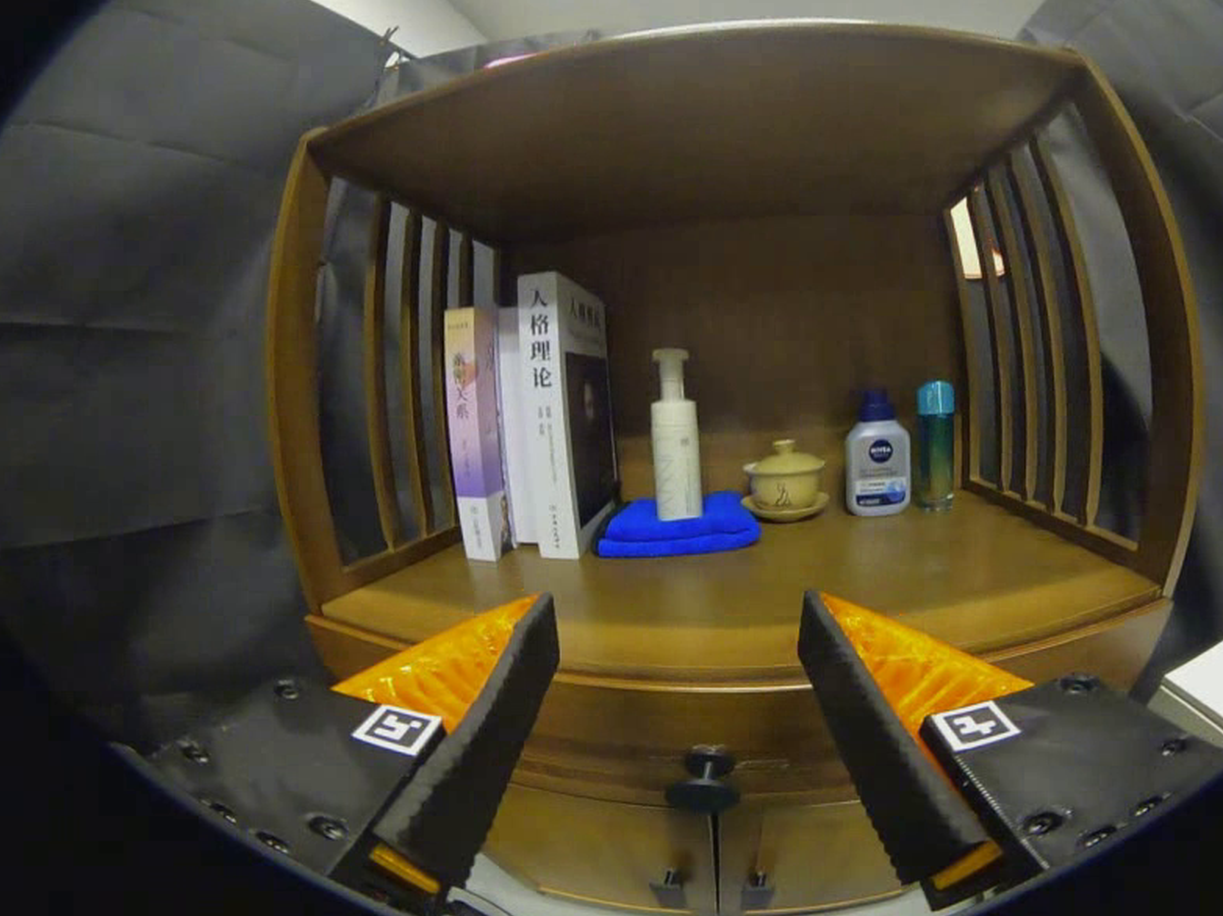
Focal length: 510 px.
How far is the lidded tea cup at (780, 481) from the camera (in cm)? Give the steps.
Physical size ≈ 7.0 cm
Endpoints: (747, 483), (822, 479)
Apparent size = sqrt((822 - 747)^2 + (483 - 479)^2) = 75 px
Distance = focal length * physical size / apparent size = 510 * 7.0 / 75 = 47.6 cm
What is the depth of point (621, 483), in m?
0.557
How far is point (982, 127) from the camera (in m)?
0.300
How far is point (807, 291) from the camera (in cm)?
54.6
